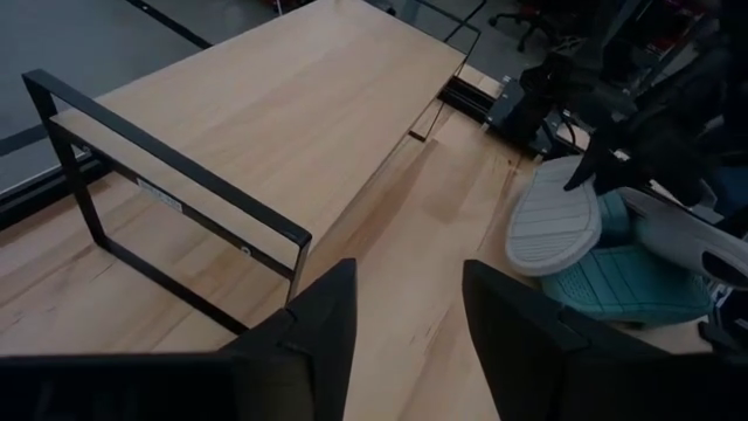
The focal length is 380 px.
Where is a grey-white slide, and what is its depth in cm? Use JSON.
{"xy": [554, 232], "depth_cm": 43.6}
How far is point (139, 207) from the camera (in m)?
0.397
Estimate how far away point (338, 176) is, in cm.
30.0
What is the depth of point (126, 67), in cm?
173.6
